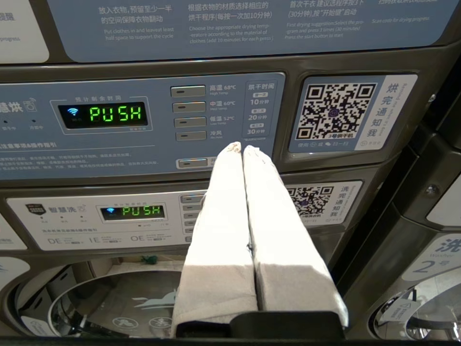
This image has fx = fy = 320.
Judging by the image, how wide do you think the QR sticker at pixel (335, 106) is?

I'd estimate 6.2 centimetres.

